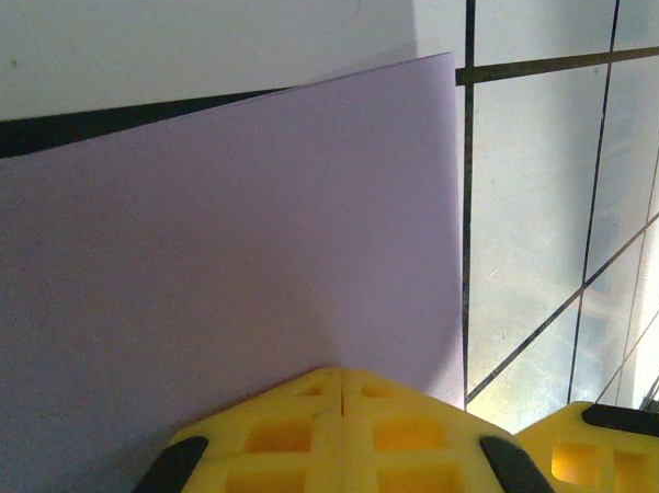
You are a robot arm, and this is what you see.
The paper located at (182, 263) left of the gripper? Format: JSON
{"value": true}

